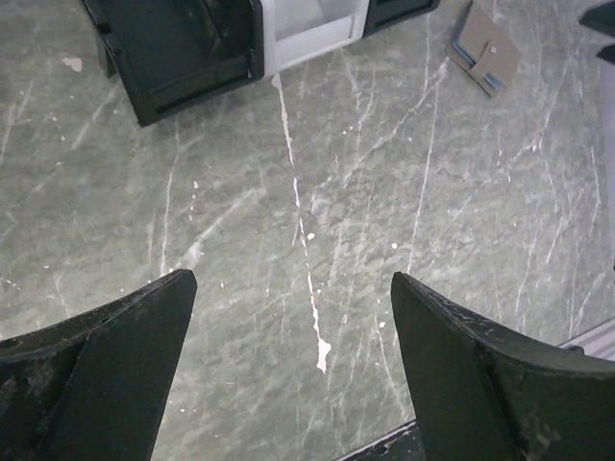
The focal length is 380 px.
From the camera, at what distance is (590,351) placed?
0.640m

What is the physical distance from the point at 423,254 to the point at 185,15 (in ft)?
1.198

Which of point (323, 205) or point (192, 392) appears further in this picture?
point (323, 205)

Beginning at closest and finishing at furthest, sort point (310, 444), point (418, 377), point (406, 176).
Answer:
point (418, 377) < point (310, 444) < point (406, 176)

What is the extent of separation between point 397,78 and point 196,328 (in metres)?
0.360

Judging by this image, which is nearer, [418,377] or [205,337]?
[418,377]

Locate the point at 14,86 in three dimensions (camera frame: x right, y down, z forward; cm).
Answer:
(-22.6, -11.3, 28.8)

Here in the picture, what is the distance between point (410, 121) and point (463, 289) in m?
0.233

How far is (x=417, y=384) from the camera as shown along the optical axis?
12.2 centimetres

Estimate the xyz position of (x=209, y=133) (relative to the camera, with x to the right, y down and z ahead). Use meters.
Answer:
(-0.092, -0.094, 0.354)

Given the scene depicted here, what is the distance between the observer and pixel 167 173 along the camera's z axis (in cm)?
33.9

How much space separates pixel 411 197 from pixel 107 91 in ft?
1.117

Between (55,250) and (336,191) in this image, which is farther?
(336,191)

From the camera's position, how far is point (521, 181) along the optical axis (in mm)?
552

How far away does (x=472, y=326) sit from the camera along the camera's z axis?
3.75 inches

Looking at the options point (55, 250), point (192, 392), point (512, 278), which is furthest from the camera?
point (512, 278)

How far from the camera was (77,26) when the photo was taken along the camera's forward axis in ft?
1.001

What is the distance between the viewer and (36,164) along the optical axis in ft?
0.970

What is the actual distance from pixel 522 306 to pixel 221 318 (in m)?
0.451

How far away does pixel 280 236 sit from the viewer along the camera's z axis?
38.8cm

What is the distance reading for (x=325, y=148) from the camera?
1.338 feet

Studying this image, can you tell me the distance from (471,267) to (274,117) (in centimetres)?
33.0

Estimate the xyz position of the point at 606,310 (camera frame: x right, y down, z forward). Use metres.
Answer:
(0.535, 0.139, 0.663)
